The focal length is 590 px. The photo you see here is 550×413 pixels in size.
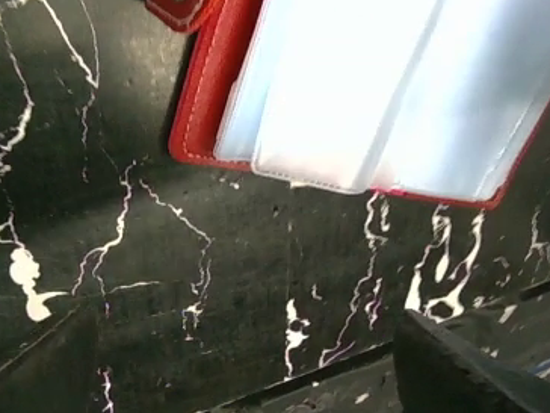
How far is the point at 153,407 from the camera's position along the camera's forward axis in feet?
0.752

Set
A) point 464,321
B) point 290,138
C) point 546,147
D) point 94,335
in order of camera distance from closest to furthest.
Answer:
point 94,335 < point 290,138 < point 546,147 < point 464,321

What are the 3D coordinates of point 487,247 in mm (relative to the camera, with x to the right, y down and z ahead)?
(102, 20, 288)

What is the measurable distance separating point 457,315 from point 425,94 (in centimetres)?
13.3

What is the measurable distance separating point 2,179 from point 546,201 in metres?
0.246

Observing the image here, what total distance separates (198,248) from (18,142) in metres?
0.071

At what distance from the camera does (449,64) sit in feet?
0.709

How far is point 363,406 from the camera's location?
301 millimetres

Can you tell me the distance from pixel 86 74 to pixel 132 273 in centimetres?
6.8

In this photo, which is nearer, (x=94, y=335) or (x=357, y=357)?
(x=94, y=335)

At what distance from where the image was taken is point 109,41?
0.536 ft

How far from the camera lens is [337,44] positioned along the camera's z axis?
189 millimetres

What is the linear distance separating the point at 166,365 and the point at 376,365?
4.58 inches

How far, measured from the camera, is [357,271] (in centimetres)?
25.1

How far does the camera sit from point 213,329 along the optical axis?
0.227 metres

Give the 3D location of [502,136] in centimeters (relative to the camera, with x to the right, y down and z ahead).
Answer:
(9.1, -2.8, 24.3)

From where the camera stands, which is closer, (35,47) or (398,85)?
(35,47)

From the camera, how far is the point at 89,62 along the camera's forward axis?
0.163 meters

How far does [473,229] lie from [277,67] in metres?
0.141

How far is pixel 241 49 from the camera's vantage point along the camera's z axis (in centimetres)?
17.5

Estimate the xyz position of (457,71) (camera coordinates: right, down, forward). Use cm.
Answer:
(6.5, -4.8, 21.9)

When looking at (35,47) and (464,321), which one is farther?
(464,321)

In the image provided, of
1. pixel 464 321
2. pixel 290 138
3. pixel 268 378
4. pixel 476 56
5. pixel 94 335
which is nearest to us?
pixel 94 335
